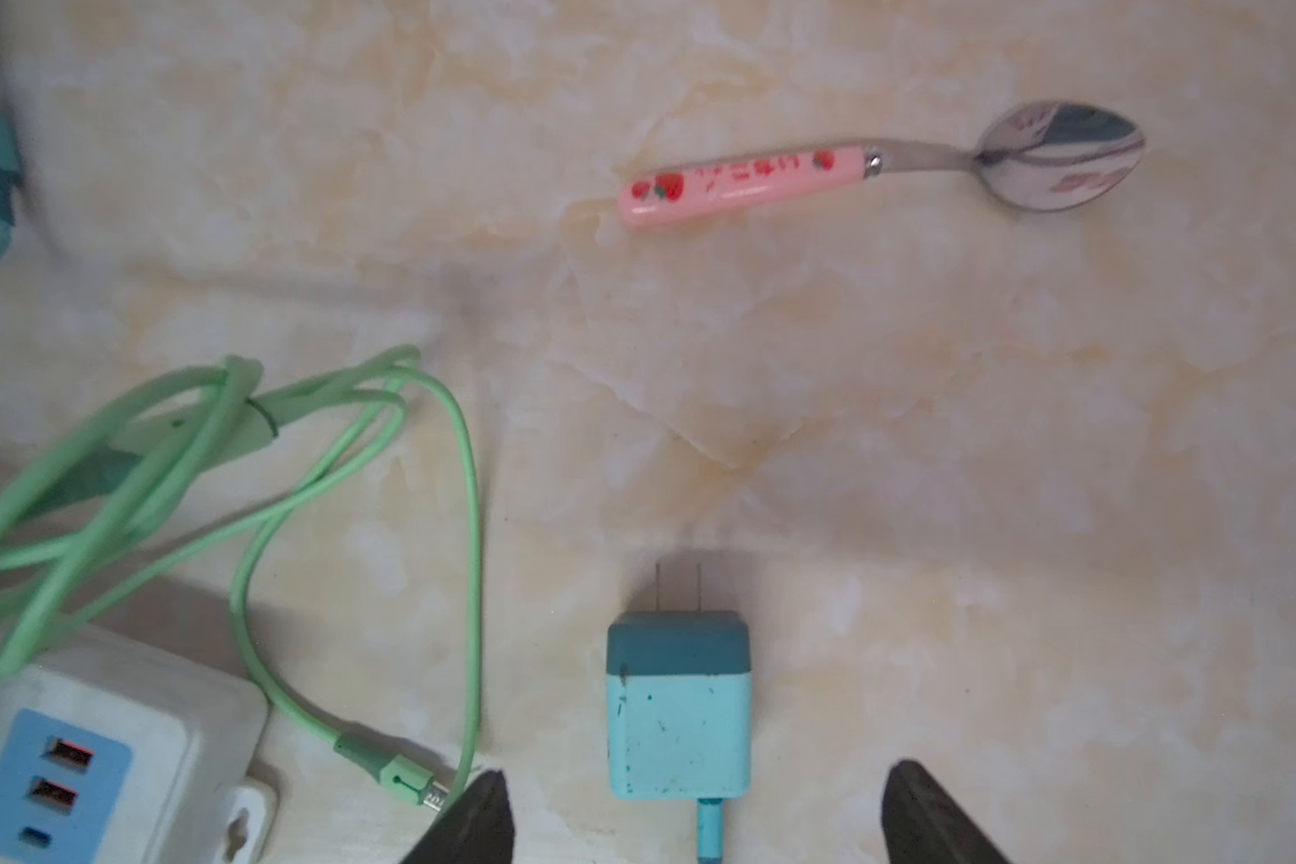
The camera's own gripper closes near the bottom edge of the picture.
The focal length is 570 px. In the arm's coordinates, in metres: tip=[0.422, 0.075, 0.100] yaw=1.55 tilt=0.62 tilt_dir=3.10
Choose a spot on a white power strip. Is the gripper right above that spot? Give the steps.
White power strip: pixel (108, 812)
Spot straight below the gripper: (698, 711)
Error right in the picture ≈ -0.153 m
Error up in the picture ≈ -0.024 m
Picture right, in the arm's axes = (cos(yaw), sin(yaw)) = (cos(1.55), sin(1.55)) = (0.021, 1.000)
Picture up, in the arm's axes = (-sin(yaw), cos(yaw)) = (-1.000, 0.021)
Move = error right × picture right + error up × picture up = -0.153 × (0.021, 1.000) + (-0.024) × (-1.000, 0.021) = (0.021, -0.154) m
Goal = tip + move = (0.422, 0.075) + (0.021, -0.154) = (0.443, -0.079) m
Length of the move = √(0.021² + (-0.154)²) = 0.155 m
Lined up (within 0.02 m)? 0.155 ≥ 0.02, so no
